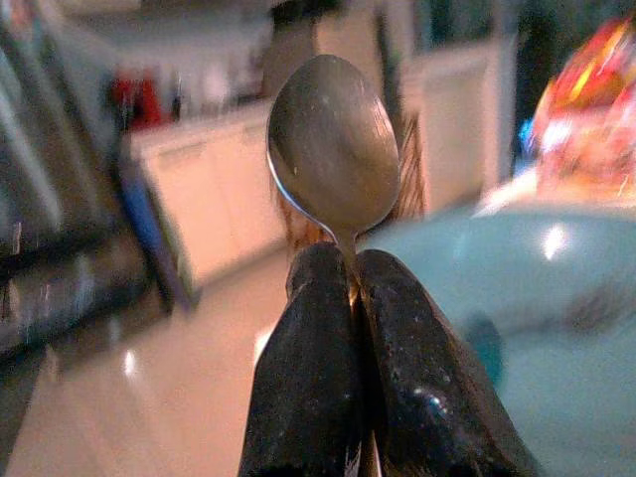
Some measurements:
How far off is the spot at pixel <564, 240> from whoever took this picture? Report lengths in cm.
The camera is 26.2 centimeters from the spot at pixel <564, 240>.
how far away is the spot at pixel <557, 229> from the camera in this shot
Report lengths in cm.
That's 27.0 centimeters.
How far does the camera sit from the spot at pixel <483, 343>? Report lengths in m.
Around 0.209 meters.
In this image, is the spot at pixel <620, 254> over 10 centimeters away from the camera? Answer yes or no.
yes
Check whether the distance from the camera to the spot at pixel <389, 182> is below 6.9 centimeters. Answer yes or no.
no
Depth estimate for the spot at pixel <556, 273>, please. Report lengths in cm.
I'd say 24.3 centimeters.
